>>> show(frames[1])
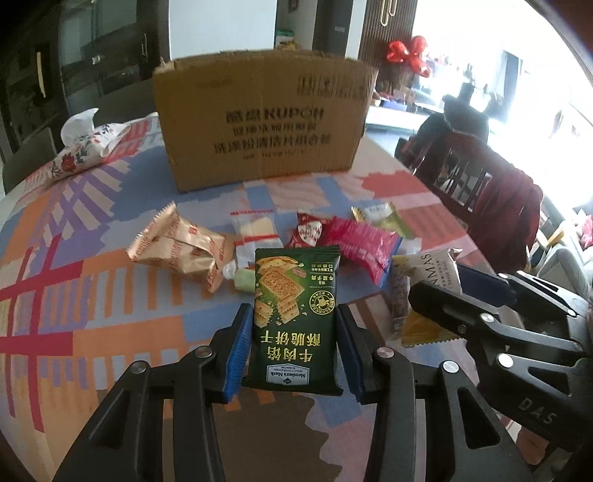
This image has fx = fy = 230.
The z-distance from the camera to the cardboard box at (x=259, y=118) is 19.7 centimeters.
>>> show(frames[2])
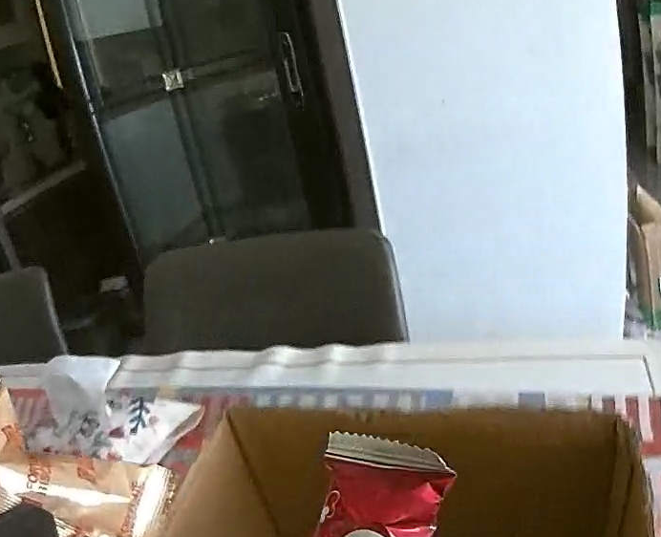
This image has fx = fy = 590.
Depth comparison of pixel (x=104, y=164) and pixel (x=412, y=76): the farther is pixel (x=104, y=164).
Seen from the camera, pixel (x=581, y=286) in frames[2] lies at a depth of 136.1 centimeters.
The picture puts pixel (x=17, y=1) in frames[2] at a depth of 251.7 centimeters.
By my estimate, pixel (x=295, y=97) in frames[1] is 18.7 centimeters from the camera.
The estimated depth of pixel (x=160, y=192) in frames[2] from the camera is 167.7 centimeters.
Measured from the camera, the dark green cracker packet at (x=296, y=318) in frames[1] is 11.2 centimeters away.
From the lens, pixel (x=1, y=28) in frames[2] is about 239.4 centimeters away.
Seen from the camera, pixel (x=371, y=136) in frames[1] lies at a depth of 206.8 centimeters.
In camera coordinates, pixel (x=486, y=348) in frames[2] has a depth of 61.4 centimeters.
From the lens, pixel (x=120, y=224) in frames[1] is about 20.7 centimeters away.
